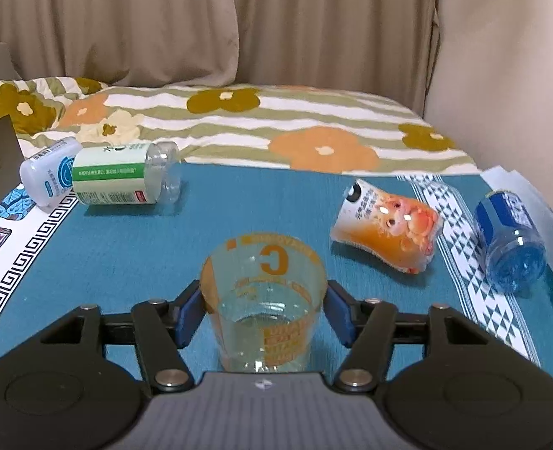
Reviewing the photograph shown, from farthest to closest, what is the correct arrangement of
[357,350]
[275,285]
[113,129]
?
1. [113,129]
2. [275,285]
3. [357,350]

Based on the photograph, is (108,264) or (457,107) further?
(457,107)

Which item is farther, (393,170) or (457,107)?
(457,107)

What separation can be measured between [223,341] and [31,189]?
0.30 meters

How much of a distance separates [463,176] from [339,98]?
0.81 metres

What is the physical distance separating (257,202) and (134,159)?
0.13 metres

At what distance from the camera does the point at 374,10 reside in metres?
1.10

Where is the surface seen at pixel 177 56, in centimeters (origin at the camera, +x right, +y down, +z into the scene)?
(-43.4, -74.4, 118.7)

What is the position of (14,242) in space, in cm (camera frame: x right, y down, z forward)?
(-27.8, 2.1, 24.6)

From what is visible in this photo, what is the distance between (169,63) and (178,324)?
1.42 metres

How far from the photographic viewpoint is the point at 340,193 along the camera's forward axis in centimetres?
34.2

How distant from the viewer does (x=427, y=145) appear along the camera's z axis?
849 millimetres

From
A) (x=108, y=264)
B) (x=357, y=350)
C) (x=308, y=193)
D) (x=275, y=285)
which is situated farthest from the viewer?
(x=308, y=193)

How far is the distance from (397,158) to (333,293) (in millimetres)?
764

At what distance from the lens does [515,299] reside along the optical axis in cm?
22.8

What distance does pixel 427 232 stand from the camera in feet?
0.72

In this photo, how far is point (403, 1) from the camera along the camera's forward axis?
3.428ft

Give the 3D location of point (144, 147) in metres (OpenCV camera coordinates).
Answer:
(-0.127, -0.075, 0.277)

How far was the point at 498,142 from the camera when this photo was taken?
81.4 centimetres

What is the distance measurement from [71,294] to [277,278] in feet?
0.60

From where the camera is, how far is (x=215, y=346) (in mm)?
197

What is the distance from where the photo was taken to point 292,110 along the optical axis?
0.98 metres

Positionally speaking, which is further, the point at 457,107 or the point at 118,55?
the point at 118,55
